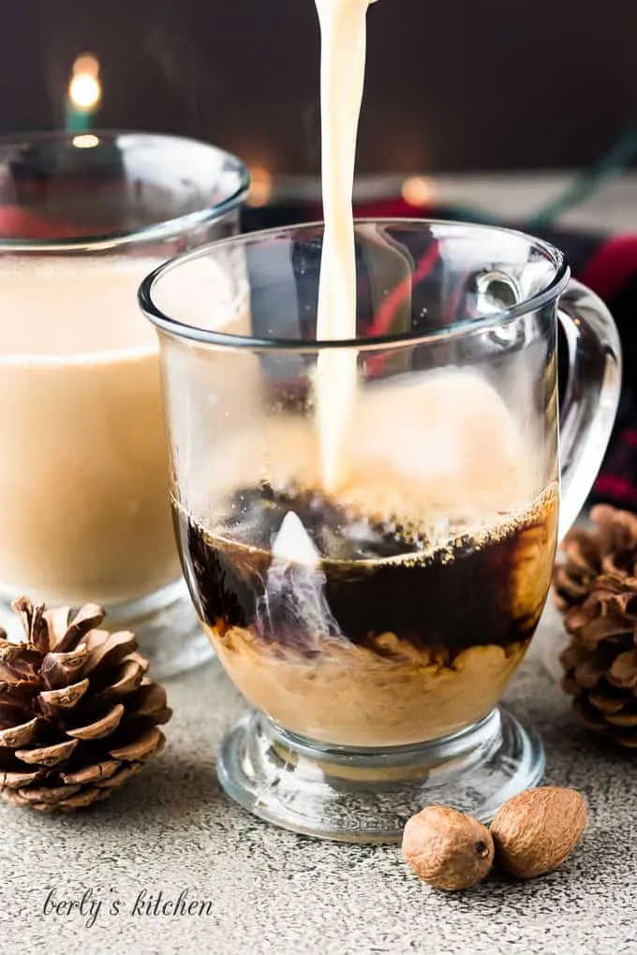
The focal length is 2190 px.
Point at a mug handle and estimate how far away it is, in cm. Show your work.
Pixel: (586, 395)
Edges: (561, 538), (592, 292)
Span in pixels = sqrt((592 - 561)^2 + (538 - 292)^2) = 248 px
True span: about 5.9 cm
Distance from the camera = focal length * true span / span in pixels = 2190 * 5.9 / 248 = 52.1 cm
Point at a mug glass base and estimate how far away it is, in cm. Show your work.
Pixel: (375, 778)
Edges: (223, 784), (543, 770)
Span in pixels = sqrt((543 - 223)^2 + (784 - 770)^2) = 320 px
True span: about 7.3 cm
Distance from the camera = focal length * true span / span in pixels = 2190 * 7.3 / 320 = 50.0 cm
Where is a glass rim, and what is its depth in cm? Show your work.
Pixel: (348, 343)
Edges: (141, 308), (570, 278)
Span in pixels = sqrt((570 - 141)^2 + (308 - 278)^2) = 430 px
True span: about 9.0 cm
Distance from the camera = focal length * true span / span in pixels = 2190 * 9.0 / 430 = 45.8 cm
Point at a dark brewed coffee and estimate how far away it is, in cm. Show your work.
Pixel: (365, 575)
Edges: (185, 566), (546, 586)
Span in pixels = sqrt((546 - 185)^2 + (586 - 566)^2) = 362 px
True span: about 7.8 cm
Distance from the camera = focal length * true span / span in pixels = 2190 * 7.8 / 362 = 47.2 cm
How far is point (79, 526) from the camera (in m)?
0.550
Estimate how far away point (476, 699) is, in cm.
49.0
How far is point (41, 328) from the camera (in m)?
0.549
